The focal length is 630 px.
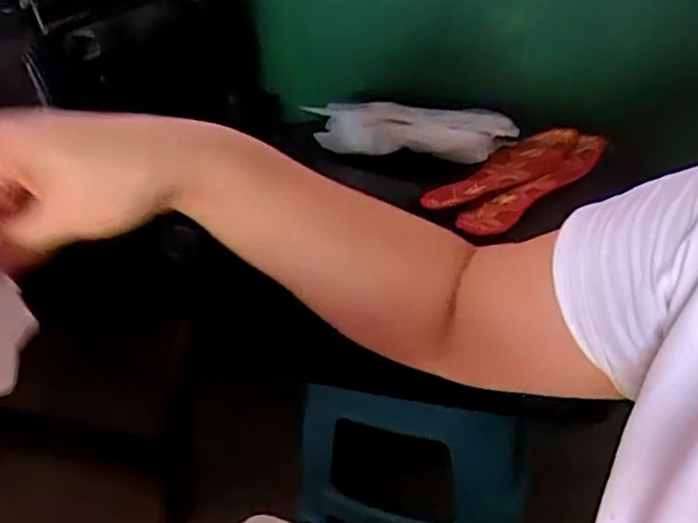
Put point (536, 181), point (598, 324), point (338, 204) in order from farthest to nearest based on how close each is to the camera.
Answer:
1. point (536, 181)
2. point (338, 204)
3. point (598, 324)

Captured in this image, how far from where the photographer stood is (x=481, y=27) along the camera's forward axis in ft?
3.33

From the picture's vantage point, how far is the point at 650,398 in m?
0.27

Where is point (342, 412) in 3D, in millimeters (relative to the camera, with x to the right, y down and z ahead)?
(-8, 197, 824)

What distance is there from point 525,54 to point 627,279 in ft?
2.83

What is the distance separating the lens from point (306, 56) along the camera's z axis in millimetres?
1044

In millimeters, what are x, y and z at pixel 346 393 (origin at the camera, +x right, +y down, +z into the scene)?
(-4, 167, 794)

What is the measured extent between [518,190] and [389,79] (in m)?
0.51

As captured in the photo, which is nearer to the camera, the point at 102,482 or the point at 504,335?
the point at 504,335

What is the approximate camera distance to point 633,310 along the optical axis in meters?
0.29

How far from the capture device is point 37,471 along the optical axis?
0.95 meters

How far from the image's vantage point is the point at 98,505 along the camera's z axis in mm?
976

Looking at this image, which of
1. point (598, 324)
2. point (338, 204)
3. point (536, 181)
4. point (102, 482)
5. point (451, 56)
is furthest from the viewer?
point (451, 56)

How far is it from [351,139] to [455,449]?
1.406 ft

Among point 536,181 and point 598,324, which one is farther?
point 536,181

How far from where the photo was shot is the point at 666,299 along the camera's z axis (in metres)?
0.28

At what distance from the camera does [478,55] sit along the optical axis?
1.09 meters

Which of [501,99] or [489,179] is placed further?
[501,99]

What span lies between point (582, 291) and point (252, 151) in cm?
18.8

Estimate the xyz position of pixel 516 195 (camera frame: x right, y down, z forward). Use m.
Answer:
(0.182, -0.071, 0.684)

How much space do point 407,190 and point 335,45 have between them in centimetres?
39.2

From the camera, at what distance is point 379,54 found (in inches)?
42.21

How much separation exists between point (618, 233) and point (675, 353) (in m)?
0.07
